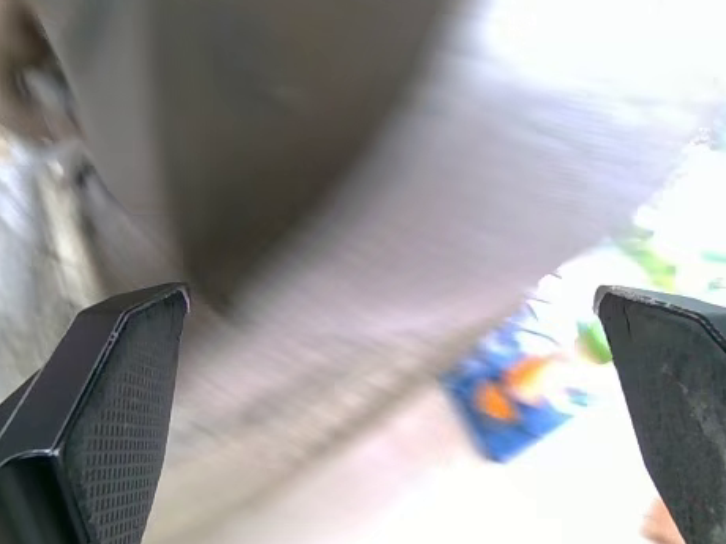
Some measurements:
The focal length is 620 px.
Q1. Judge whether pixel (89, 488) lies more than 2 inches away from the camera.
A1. Yes

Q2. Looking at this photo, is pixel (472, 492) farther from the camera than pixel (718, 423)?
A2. Yes

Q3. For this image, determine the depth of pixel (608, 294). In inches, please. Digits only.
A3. 4.1

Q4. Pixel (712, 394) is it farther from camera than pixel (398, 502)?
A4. No

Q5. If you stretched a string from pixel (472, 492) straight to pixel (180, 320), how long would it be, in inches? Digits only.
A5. 9.9

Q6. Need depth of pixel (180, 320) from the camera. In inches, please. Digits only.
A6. 3.8

